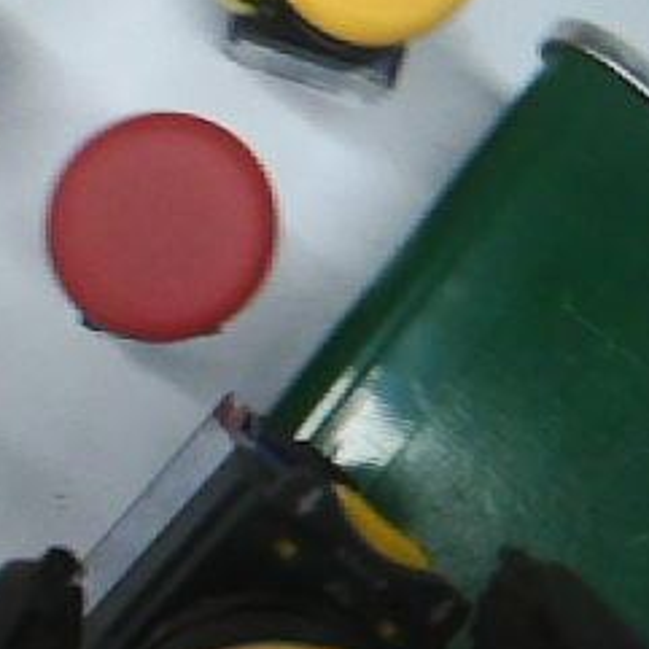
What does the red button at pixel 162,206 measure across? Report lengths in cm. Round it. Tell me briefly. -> Around 4 cm across.
